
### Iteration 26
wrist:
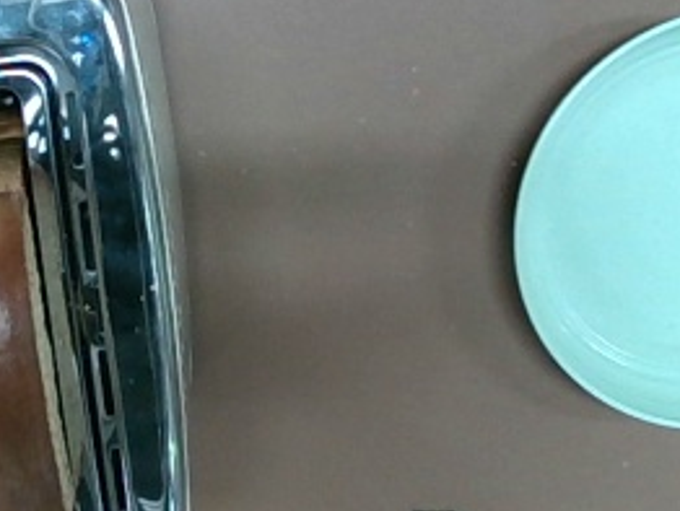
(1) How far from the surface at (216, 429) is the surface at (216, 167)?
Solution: About 0.131 meters.
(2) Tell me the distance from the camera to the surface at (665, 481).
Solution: About 0.541 meters.
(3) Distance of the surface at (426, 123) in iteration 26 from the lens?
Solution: About 0.472 meters.

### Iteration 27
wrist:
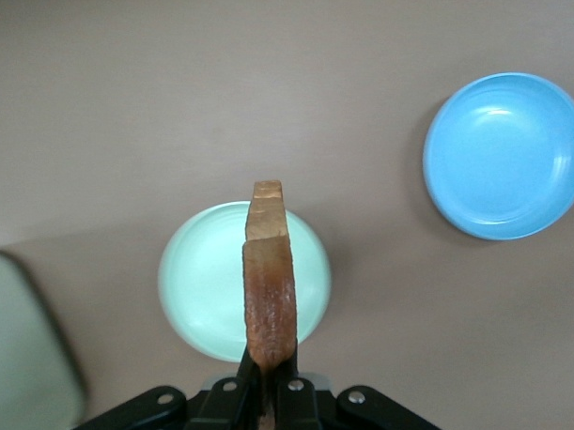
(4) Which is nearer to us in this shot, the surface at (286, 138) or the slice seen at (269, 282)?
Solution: The slice seen at (269, 282).
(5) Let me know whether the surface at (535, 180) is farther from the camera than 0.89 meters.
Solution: No.
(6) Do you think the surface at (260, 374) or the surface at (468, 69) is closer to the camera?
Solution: The surface at (260, 374).
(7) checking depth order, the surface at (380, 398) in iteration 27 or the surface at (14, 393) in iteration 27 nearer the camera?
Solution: The surface at (380, 398) in iteration 27.
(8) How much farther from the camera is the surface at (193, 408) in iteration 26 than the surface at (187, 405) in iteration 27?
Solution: 0.381 meters.
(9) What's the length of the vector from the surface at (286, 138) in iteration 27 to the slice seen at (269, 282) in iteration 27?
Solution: About 0.334 meters.
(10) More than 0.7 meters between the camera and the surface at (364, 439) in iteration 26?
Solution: No.
